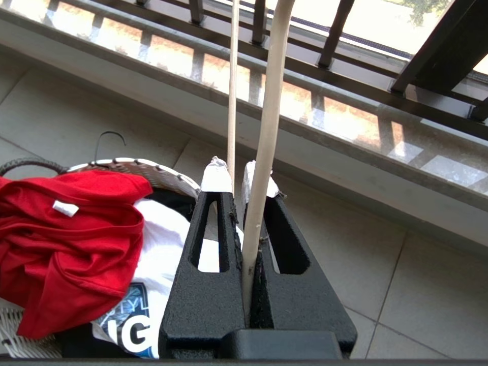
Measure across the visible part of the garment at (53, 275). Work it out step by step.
Real span ≈ 20.0 cm
Edge pixels: (48, 178), (57, 331)
Apparent span = √((57 - 48)² + (331 - 178)²) = 153 px
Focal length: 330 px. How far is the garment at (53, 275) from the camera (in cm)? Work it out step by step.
Distance = focal length × real span / apparent span = 330 × 20.0 / 153 = 43.1 cm
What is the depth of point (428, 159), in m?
0.540
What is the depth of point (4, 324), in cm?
47.3
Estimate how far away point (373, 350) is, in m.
0.691
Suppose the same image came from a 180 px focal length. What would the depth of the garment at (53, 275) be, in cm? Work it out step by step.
Distance = focal length × real span / apparent span = 180 × 20.0 / 153 = 23.5 cm
